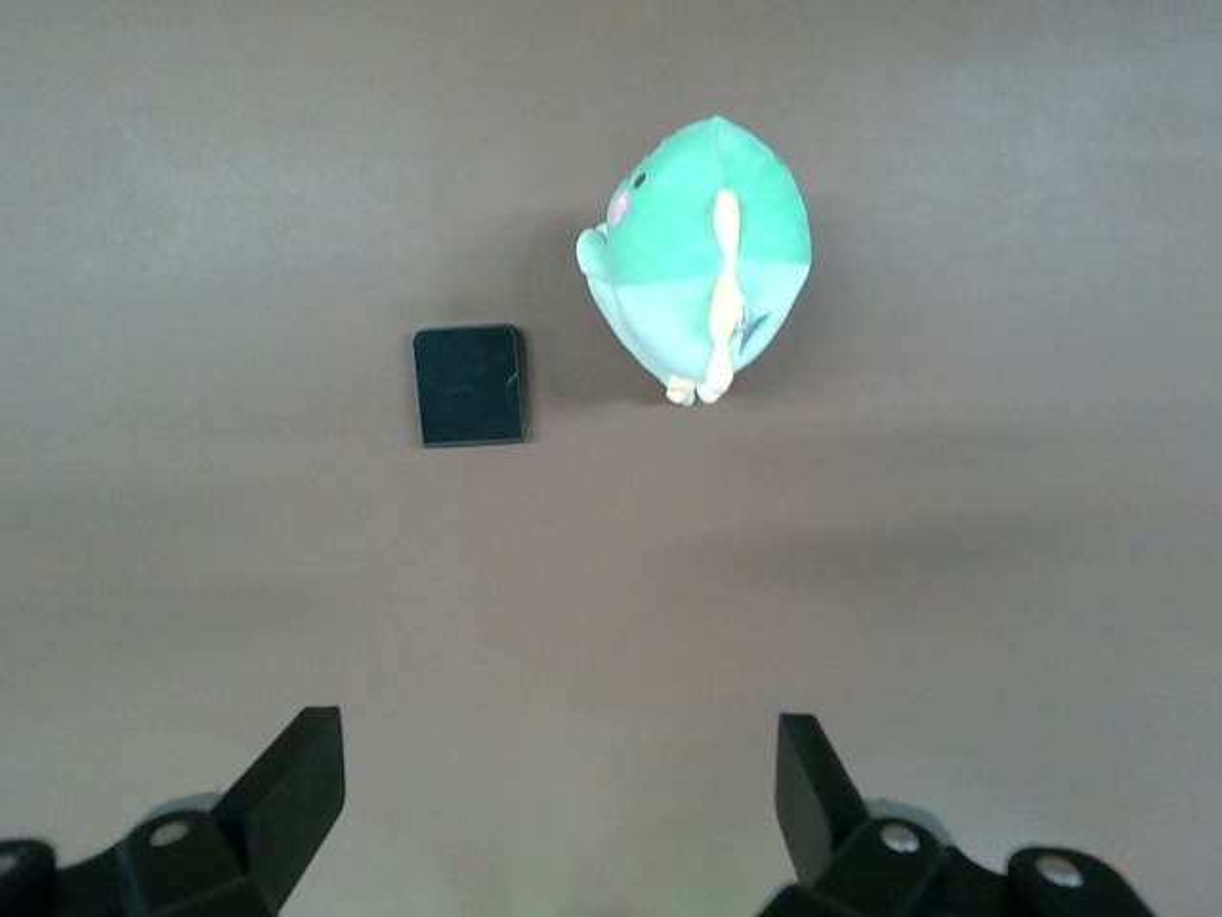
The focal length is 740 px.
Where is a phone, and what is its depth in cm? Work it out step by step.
Position in the image: (466, 386)
Edge pixels: (468, 327), (472, 446)
Size in the image = √((472 − 468)² + (446 − 327)²) = 119 px
Real size ≈ 8.4 cm
Depth = focal length × real size / size in the image = 740 × 8.4 / 119 = 52.2 cm
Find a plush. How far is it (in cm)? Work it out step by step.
Position in the image: (703, 255)
Edge pixels: (624, 179), (777, 331)
Size in the image = √((777 − 624)² + (331 − 179)²) = 216 px
Real size ≈ 10.7 cm
Depth = focal length × real size / size in the image = 740 × 10.7 / 216 = 36.7 cm
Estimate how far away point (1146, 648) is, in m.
0.599
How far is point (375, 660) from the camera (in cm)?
57.5
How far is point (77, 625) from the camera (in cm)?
55.9
